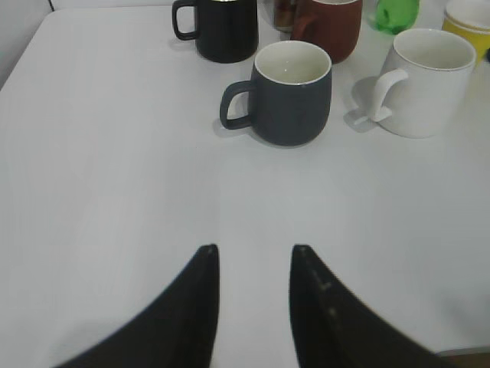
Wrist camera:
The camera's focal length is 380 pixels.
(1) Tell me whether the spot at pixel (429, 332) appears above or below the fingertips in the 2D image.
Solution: Below
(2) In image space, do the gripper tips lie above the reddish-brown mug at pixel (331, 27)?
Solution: No
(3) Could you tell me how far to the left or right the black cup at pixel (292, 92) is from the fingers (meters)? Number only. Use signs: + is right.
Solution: +0.041
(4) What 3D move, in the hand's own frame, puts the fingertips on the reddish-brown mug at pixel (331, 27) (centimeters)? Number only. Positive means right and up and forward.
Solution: +10.3, +7.0, +40.6
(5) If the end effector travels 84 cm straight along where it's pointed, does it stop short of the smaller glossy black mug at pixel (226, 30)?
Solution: No
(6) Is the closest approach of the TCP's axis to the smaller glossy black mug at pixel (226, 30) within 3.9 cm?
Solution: No
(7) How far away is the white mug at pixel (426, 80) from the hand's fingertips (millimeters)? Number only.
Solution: 325
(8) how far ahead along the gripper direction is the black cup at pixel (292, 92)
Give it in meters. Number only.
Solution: 0.256
